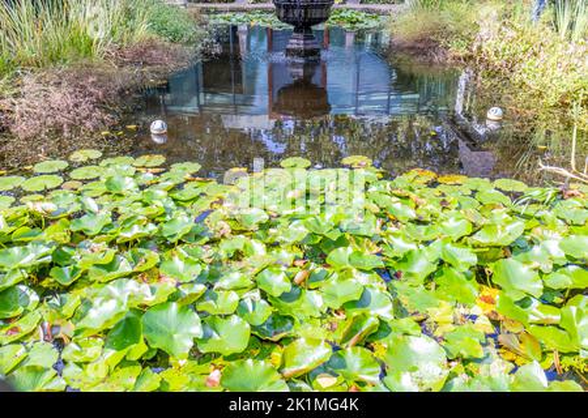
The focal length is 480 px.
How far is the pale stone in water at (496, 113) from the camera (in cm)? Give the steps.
Edges: (486, 113), (503, 113)
True size ≈ 15.5 cm
Apparent size = 503 - 486 = 17 px
Distance = focal length * true size / apparent size = 480 * 15.5 / 17 = 437.6 cm
